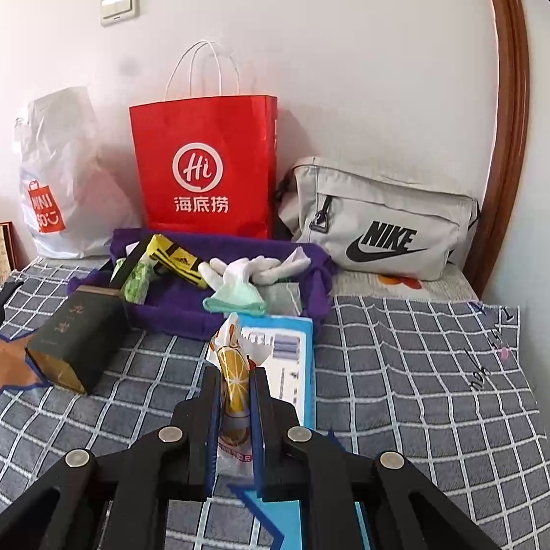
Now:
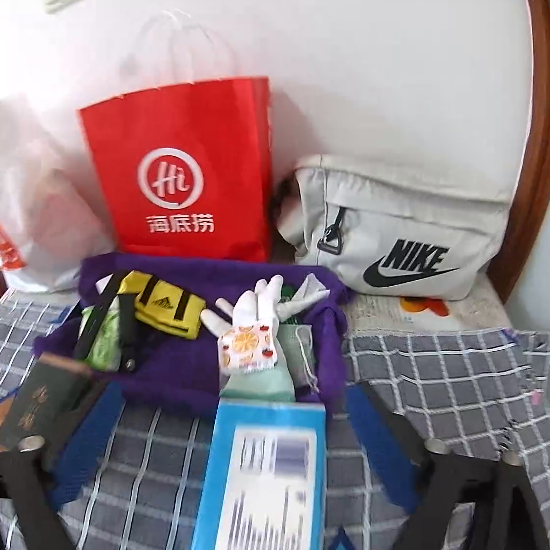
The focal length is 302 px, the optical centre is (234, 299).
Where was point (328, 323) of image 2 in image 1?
[316, 278]
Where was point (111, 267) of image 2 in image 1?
[138, 238]
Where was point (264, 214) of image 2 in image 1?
[268, 202]
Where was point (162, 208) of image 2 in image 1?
[188, 191]
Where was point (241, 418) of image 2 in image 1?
[245, 322]
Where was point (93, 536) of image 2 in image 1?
[103, 436]
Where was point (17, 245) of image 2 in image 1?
[61, 208]
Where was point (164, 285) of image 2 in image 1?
[183, 251]
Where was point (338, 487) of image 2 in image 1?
[326, 396]
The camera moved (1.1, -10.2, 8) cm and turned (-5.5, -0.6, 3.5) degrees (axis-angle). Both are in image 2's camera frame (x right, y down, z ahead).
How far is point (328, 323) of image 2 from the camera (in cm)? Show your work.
Match in image 1: (316, 278)
Lens distortion: small
Without the rotation = (316, 278) rotated by (5.5, 0.6, -3.5) degrees = (318, 243)
Shift in y = 243 - 323 = -80 px
Pixels from centre = 243 - 299 = -56 px
Depth = (focal length · move down - pixels from centre · move ahead) / shift = (302 · (-10.2) - (-56) · 8) / (-80) = (-3080.4 - (-448)) / (-80) = -2632.4 / (-80) = 32.9 cm
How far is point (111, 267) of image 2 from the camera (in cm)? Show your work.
Match in image 1: (138, 238)
Lens distortion: too large to triangulate
Depth by eye ≈ 43.3 cm
